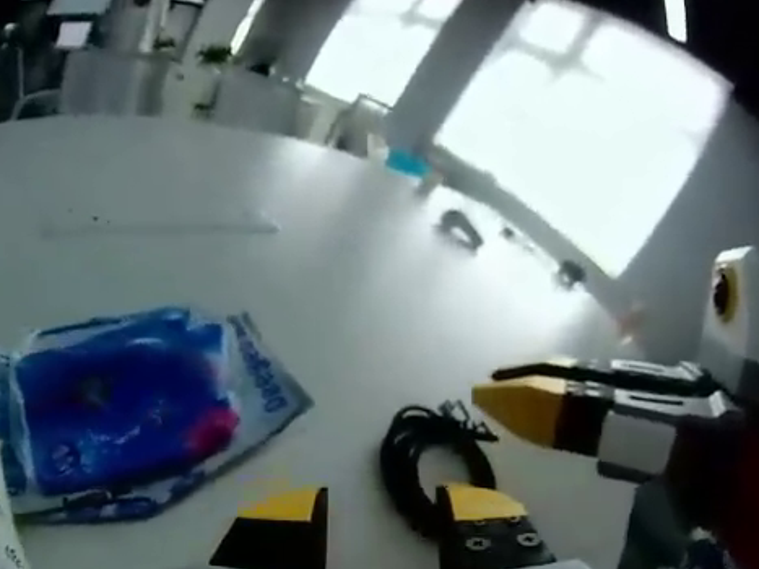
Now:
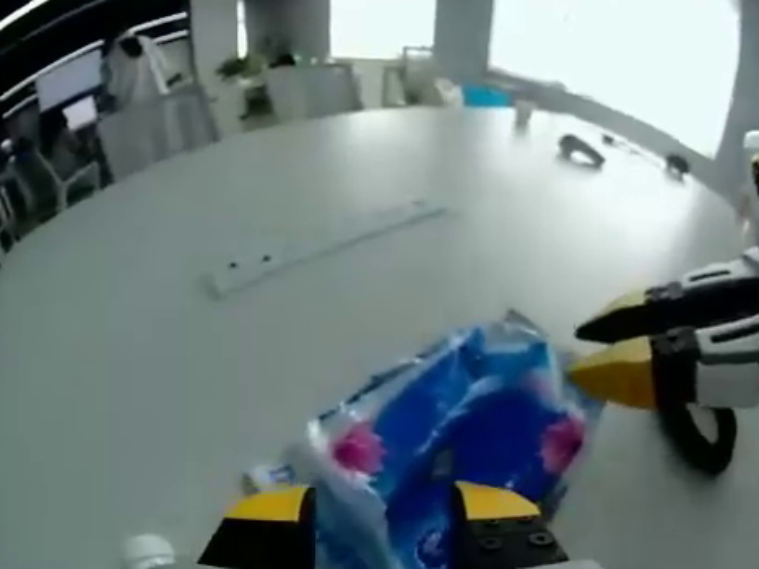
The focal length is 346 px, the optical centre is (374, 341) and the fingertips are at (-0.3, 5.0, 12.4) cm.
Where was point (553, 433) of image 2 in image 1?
[210, 417]
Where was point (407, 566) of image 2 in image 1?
[34, 462]
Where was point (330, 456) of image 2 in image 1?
[24, 361]
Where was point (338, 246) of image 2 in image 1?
[164, 227]
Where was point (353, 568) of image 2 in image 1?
[7, 447]
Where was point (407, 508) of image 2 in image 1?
[51, 417]
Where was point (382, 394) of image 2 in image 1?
[87, 330]
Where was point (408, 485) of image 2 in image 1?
[58, 394]
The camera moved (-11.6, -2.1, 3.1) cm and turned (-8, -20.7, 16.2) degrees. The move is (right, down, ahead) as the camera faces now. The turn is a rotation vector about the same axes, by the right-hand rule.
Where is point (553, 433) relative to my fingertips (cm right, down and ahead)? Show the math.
Same point in image 1: (210, 417)
Lens distortion: too large to triangulate
Depth ≈ 17.4 cm
Right of the camera ≈ 10.2 cm
Down from the camera ≈ 5.3 cm
Offset = (right, down, depth) - fingertips = (10.2, 5.3, 17.4) - (-0.3, 5.0, 12.4) = (10.5, 0.3, 5.0) cm
Between the fingers? no
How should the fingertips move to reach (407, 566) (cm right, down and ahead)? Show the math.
Same point in image 1: (34, 462)
Lens distortion: too large to triangulate
Depth ≈ 13.1 cm
Right of the camera ≈ 1.4 cm
Down from the camera ≈ 10.1 cm
Offset = (right, down, depth) - fingertips = (1.4, 10.1, 13.1) - (-0.3, 5.0, 12.4) = (1.7, 5.1, 0.7) cm
Between the fingers? no
